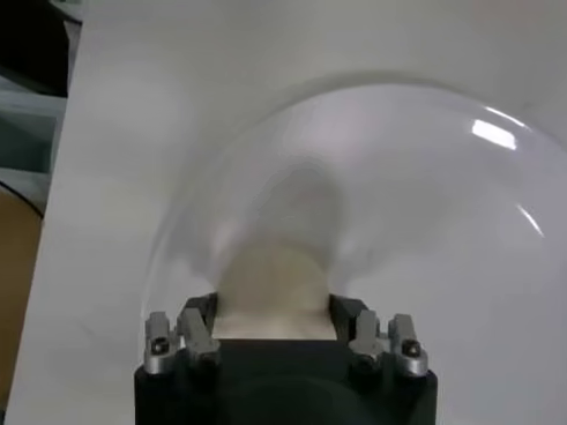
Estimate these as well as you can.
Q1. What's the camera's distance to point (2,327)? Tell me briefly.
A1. Somewhere near 97.2 centimetres.

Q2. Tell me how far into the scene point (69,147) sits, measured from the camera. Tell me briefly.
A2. Roughly 26.3 centimetres.

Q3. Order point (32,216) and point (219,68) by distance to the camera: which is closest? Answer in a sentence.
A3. The closer one is point (219,68).

